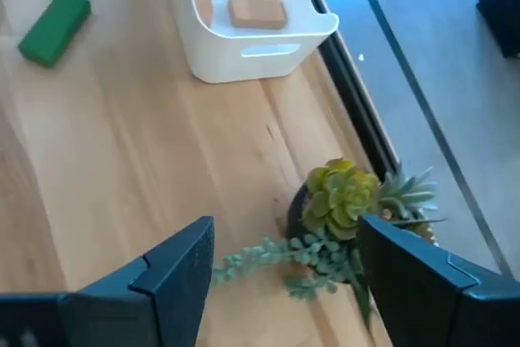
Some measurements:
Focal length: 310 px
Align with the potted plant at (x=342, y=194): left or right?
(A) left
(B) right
B
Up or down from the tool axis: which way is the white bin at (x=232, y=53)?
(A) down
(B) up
B
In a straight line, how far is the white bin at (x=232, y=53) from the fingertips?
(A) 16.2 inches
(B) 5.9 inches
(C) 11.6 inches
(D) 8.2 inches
D
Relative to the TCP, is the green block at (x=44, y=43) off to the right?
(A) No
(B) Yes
A
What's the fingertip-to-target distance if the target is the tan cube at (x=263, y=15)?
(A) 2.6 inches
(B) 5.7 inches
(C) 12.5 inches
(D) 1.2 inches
C
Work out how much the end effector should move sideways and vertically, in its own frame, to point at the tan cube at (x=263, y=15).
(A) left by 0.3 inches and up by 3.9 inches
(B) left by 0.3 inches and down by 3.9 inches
A
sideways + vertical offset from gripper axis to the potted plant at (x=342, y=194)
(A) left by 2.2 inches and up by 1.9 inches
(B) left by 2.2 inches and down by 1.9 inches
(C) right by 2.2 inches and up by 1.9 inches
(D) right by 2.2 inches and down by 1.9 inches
D
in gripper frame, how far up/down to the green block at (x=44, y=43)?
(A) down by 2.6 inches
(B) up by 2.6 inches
B
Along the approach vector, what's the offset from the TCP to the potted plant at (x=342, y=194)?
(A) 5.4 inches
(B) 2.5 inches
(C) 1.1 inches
A
